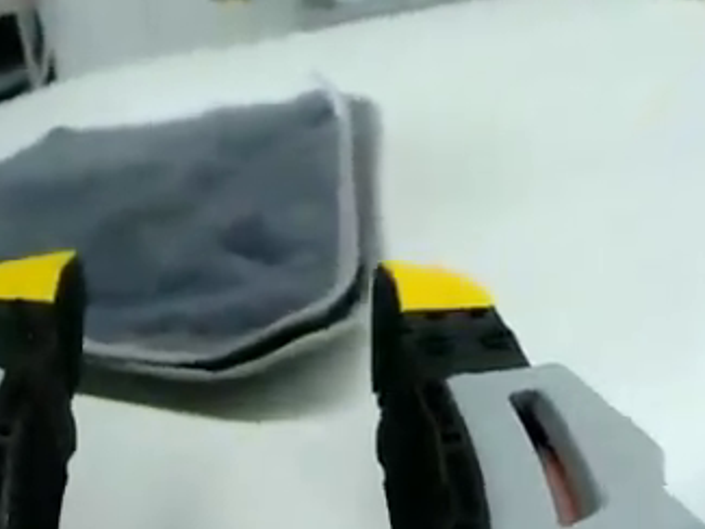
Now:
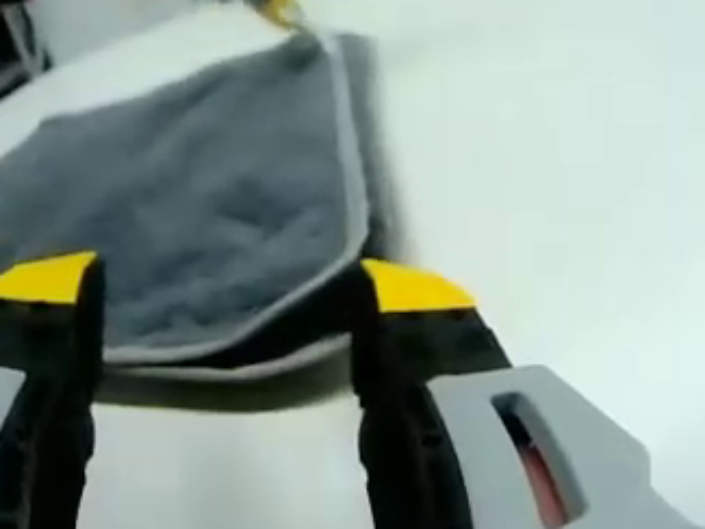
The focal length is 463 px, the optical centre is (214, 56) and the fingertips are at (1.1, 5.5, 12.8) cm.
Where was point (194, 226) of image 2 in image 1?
[192, 247]
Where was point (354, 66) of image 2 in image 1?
[358, 125]
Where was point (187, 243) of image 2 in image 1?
[186, 261]
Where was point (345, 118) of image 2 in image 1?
[345, 170]
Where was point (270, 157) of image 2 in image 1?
[269, 195]
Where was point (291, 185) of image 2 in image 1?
[289, 222]
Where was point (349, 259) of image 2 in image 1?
[338, 296]
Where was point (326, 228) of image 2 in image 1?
[318, 264]
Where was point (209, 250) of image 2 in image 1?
[207, 270]
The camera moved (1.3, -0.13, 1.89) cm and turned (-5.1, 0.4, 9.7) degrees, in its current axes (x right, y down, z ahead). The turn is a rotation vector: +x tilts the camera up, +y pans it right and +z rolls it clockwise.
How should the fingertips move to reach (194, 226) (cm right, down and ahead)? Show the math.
Same point in image 1: (192, 247)
Lens distortion: too large to triangulate
Depth ≈ 19.3 cm
Right of the camera ≈ -0.9 cm
Down from the camera ≈ 7.5 cm
Offset = (right, down, depth) - fingertips = (-0.9, 7.5, 19.3) - (1.1, 5.5, 12.8) = (-2.0, 2.0, 6.5) cm
Would the fingertips close on that exact spot? no
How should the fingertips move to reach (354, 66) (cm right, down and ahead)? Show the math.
Same point in image 1: (358, 125)
Lens distortion: small
With the camera's turn undone = (358, 125) rotated by (5.1, -0.4, -9.7) degrees = (360, 59)
Shift in y = 59 - 66 = -7 px, too small to triangulate
Depth ≈ 30.7 cm
Right of the camera ≈ 9.6 cm
Down from the camera ≈ 0.7 cm
Offset = (right, down, depth) - fingertips = (9.6, 0.7, 30.7) - (1.1, 5.5, 12.8) = (8.5, -4.8, 17.9) cm
Would the fingertips close on that exact spot? no
